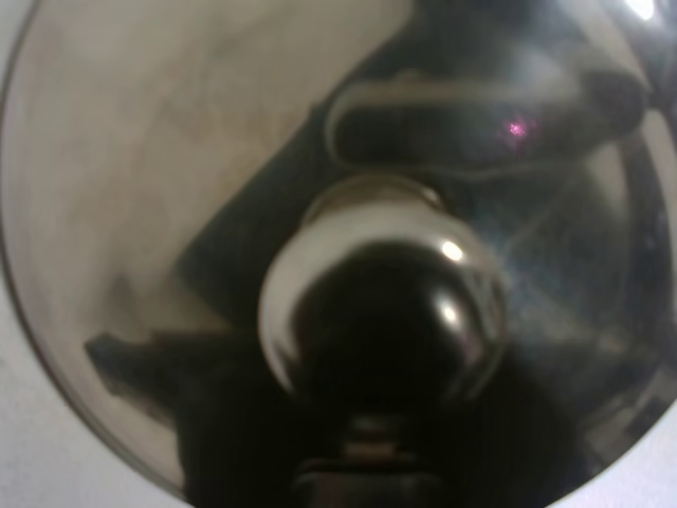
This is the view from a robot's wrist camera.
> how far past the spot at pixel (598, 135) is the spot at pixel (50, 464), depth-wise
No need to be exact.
Around 24 mm.
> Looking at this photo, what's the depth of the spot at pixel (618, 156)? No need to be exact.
Around 155 mm.
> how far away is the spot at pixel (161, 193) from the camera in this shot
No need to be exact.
Around 159 mm.
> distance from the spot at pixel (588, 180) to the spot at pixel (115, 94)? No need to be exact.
Around 115 mm.
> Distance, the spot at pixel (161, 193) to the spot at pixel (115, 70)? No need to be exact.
Around 30 mm.
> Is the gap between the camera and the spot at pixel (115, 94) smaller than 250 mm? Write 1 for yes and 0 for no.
1
